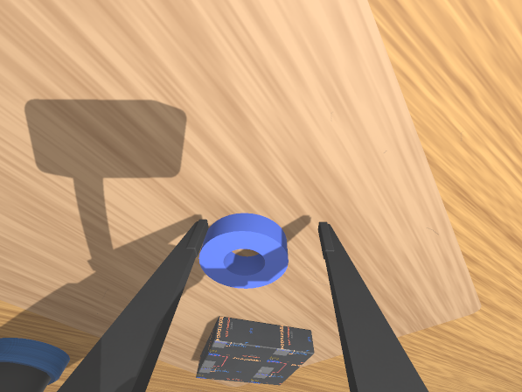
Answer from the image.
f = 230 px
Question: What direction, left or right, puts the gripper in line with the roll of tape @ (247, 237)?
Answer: left

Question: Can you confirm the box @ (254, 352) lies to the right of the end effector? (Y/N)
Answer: N

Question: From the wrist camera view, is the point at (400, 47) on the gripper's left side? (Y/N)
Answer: N

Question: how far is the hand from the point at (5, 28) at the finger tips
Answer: 16.4 centimeters

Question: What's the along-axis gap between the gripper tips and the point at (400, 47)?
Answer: 1.5 centimeters

